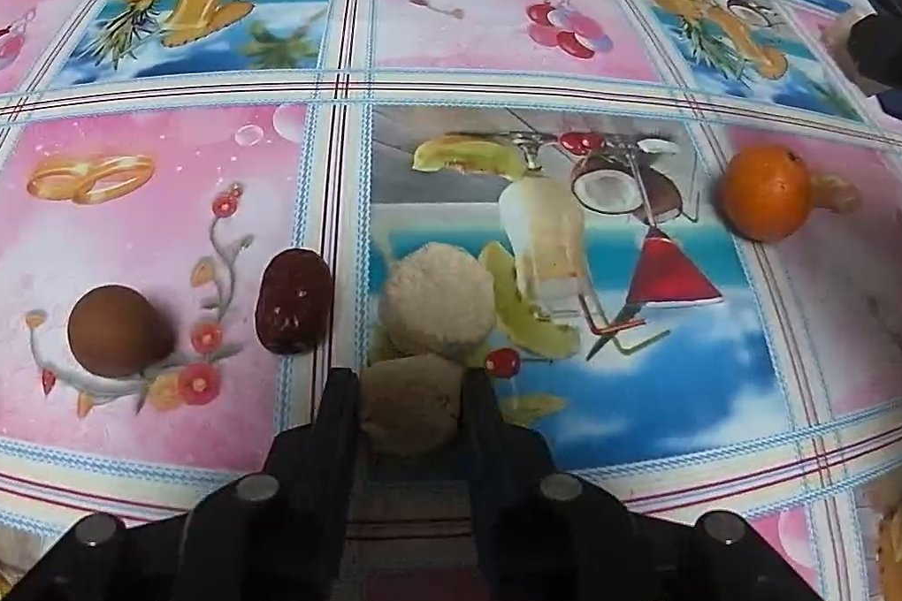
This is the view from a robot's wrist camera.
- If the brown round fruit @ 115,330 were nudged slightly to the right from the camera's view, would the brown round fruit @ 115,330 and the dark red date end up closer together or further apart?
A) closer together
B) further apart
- A) closer together
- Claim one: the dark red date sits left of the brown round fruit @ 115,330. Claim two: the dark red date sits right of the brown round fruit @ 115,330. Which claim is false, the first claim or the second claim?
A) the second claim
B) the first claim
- B) the first claim
